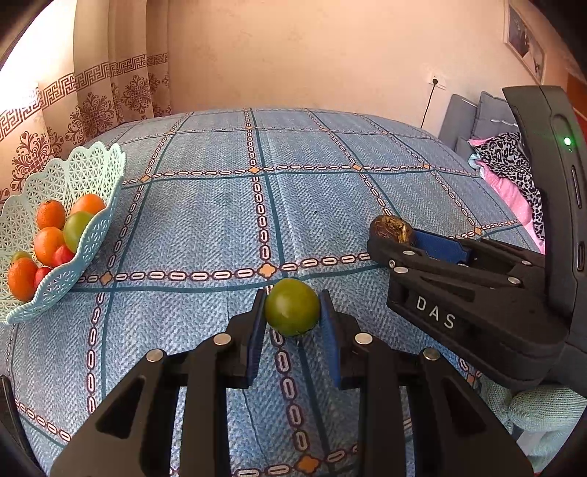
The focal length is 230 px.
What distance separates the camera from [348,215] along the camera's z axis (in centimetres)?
20.6

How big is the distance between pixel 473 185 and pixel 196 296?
1.418ft

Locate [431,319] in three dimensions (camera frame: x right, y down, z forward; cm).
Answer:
(5.5, 3.1, 7.2)

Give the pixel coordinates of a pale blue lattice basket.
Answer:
(94, 173)

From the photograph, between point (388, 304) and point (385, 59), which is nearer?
point (388, 304)

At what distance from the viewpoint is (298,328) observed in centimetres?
10.5

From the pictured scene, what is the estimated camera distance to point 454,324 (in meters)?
0.063

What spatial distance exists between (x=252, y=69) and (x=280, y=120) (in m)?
0.788

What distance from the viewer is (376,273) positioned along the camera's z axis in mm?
165

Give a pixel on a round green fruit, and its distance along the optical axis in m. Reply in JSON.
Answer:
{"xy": [292, 311], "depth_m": 0.104}

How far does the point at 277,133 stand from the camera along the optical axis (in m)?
0.314

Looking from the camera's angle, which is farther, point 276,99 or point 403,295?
point 276,99

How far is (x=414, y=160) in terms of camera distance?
30.0cm

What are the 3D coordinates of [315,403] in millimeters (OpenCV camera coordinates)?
(13, 90, 100)

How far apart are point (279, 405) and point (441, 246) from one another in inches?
6.06

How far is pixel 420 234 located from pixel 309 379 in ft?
0.449

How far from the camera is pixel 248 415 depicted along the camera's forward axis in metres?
0.093

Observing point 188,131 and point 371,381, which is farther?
point 188,131

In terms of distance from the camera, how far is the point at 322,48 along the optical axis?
2.629 ft
